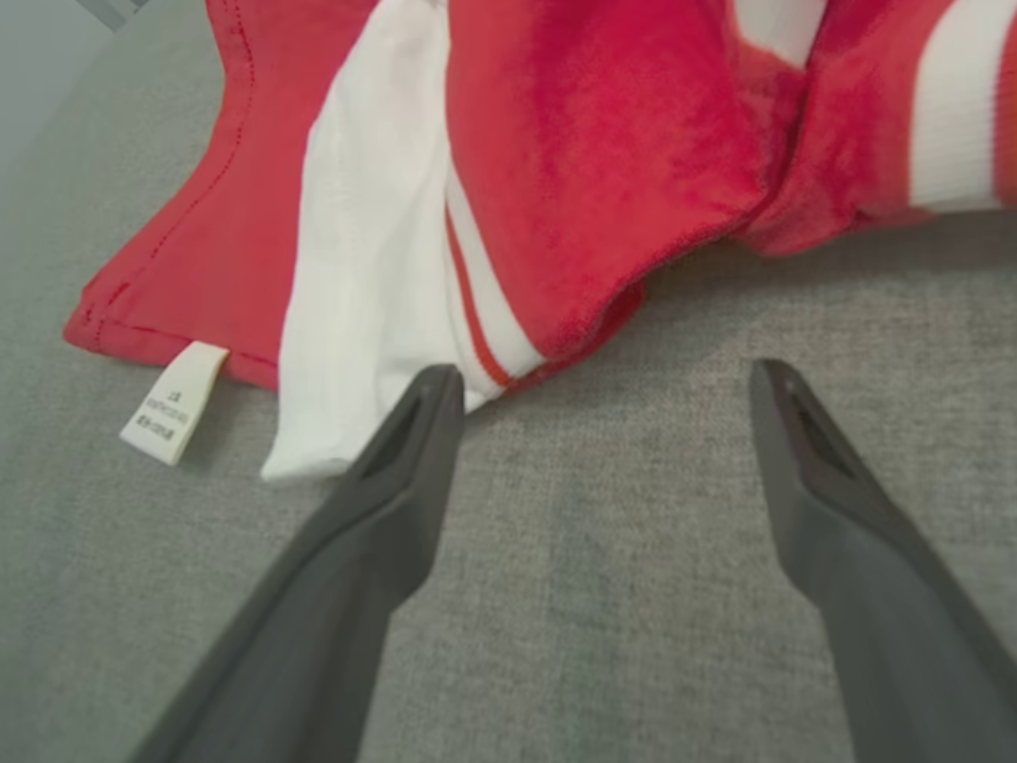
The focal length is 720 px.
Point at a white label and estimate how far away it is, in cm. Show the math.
Location: (161, 426)
Endpoints: (146, 453), (201, 343)
Span in pixels = sqrt((201 - 146)^2 + (453 - 343)^2) = 123 px
Physical span: about 3.1 cm
Depth = focal length * physical span / span in pixels = 720 * 3.1 / 123 = 18.1 cm
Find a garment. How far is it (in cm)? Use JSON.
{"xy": [778, 31], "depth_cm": 10.1}
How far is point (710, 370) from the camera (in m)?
0.13
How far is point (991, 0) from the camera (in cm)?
9.4
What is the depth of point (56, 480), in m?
0.23
